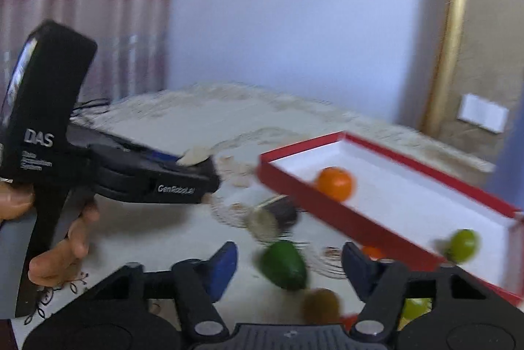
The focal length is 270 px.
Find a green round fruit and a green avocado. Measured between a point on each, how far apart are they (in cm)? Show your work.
Green round fruit: at (464, 244), depth: about 22.1 cm
Green avocado: at (281, 264), depth: about 18.9 cm
Offset in the image plane: about 17.5 cm
Depth offset = 22.1 - 18.9 = 3.2 cm
Straight-line distance = sqrt(offset in the image plane^2 + depth offset^2) = sqrt(17.5^2 + 3.2^2) = 17.8 cm
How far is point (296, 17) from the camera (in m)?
0.95
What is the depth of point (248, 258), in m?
0.22
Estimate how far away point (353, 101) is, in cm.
100.6
